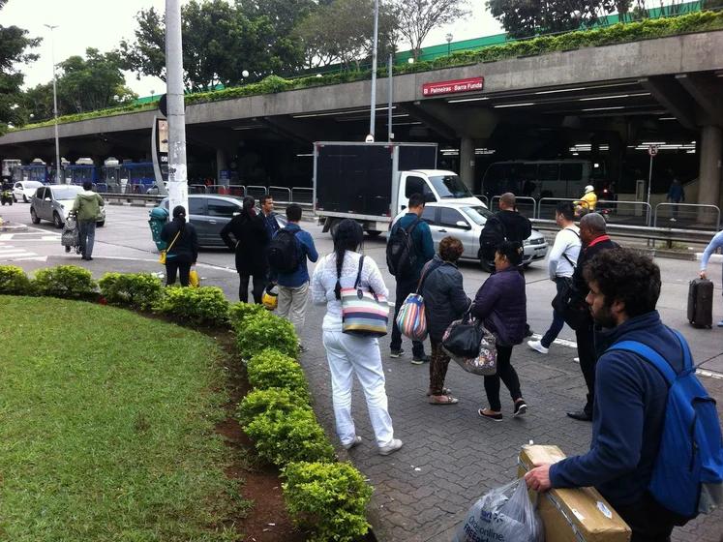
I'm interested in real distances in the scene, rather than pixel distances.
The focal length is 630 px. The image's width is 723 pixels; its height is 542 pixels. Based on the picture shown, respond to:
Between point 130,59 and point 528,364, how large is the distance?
51.6 meters

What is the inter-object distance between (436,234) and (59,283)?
8.69m

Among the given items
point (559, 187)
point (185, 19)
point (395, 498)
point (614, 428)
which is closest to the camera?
point (614, 428)

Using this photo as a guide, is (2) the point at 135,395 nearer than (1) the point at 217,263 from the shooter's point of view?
Yes

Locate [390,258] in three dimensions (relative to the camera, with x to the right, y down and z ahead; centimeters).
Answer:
(34, -14, 732)

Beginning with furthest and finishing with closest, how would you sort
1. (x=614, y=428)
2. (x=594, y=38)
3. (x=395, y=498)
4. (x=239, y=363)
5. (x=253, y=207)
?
1. (x=594, y=38)
2. (x=253, y=207)
3. (x=239, y=363)
4. (x=395, y=498)
5. (x=614, y=428)

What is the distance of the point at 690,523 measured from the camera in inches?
159

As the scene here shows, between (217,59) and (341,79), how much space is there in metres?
23.3

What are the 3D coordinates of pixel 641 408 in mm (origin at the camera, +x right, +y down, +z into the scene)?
(970, 478, 2179)

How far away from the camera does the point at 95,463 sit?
163 inches

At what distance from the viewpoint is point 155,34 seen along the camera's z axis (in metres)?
50.3

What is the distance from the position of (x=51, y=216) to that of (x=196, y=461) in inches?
943

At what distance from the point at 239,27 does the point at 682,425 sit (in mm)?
53629

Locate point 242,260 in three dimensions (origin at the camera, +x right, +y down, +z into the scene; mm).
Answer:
(-1635, -140, 8634)

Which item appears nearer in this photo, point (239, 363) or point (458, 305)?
point (458, 305)

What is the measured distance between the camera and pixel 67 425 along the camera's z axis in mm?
4721

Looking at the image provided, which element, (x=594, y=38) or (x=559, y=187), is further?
(x=559, y=187)

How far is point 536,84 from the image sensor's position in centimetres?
2398

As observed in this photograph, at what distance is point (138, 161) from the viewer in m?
62.2

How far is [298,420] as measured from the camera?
4.45 m

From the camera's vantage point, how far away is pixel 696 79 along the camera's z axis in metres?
21.0

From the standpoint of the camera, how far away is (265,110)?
3569 cm

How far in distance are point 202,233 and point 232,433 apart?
43.2 feet
